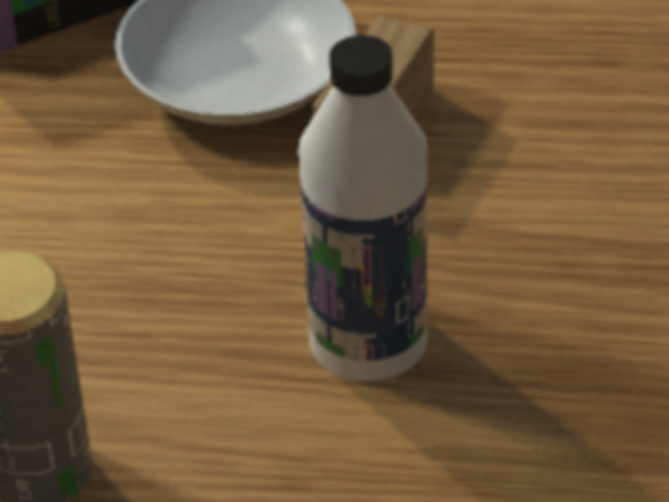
Need the closer of the spot at (452,163) and the can at (24,379) to the camera. Tell me briefly.
Answer:
The can at (24,379), by the look of it.
which is deeper the spot at (282,5) or the spot at (367,271)
Tell me briefly.
Answer:
I'd go with the spot at (282,5).
Report the depth value at the spot at (24,461). Give it in centimeters. Roughly is fine. Tell me briefly.
Answer:
It's 105cm away.
